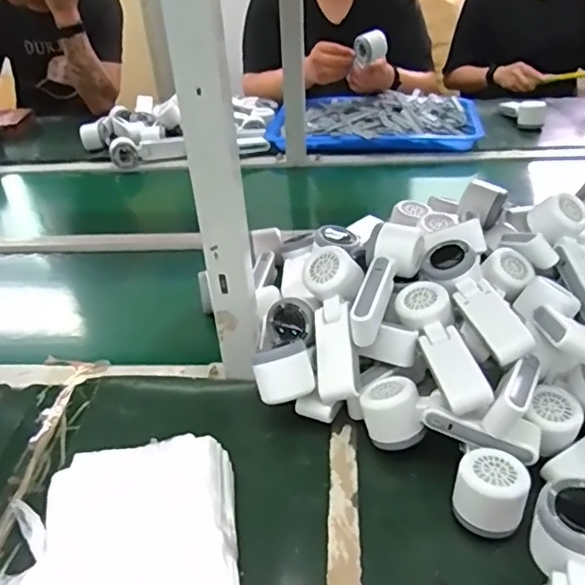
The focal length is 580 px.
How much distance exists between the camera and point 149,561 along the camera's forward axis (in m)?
0.460

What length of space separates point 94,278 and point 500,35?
173.3 cm

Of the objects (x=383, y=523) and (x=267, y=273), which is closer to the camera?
(x=383, y=523)

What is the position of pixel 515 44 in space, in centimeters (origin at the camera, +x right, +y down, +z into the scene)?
(65.4, -72.7, 169.9)

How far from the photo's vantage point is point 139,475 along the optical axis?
0.522m

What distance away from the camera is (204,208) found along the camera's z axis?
55.4 centimetres

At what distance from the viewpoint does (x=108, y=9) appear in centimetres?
154.0

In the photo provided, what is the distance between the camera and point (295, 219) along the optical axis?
1308 millimetres

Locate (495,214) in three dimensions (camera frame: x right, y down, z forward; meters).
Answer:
(0.276, -0.106, 0.789)

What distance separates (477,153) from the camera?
4.005 feet

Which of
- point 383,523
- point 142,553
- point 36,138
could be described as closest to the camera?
point 142,553

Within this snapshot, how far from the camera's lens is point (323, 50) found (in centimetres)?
134.2

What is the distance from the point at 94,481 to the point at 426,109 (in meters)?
1.082

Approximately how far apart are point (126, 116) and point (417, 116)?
709 mm

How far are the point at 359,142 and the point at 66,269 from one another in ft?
5.143

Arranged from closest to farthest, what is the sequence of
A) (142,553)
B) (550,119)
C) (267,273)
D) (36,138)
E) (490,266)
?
(142,553) → (490,266) → (267,273) → (550,119) → (36,138)

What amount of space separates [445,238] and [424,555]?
1.125 feet

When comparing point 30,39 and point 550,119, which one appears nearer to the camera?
point 550,119

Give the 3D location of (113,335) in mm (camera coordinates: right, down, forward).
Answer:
(-786, 188, 2541)

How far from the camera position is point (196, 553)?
0.463 meters

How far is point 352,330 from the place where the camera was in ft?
1.929

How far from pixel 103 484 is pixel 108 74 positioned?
1352 millimetres

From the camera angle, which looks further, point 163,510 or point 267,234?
point 267,234
